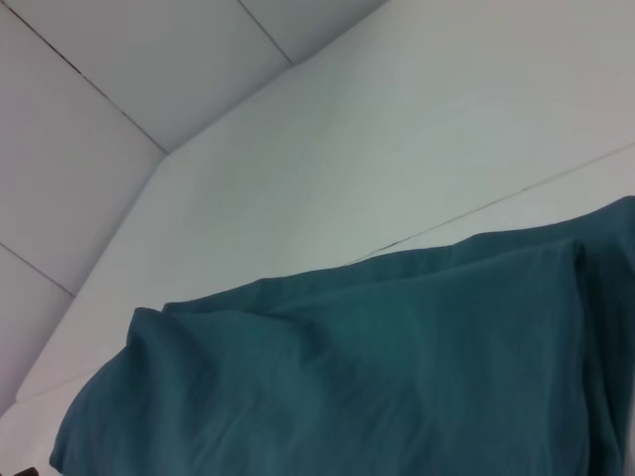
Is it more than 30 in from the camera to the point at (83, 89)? yes
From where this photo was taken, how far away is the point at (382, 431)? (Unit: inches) 13.9 in
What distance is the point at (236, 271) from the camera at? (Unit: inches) 25.8 in
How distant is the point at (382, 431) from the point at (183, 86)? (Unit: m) 0.943 m
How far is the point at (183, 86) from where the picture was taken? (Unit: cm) 114.9 cm
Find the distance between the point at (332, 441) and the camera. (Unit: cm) 37.8 cm
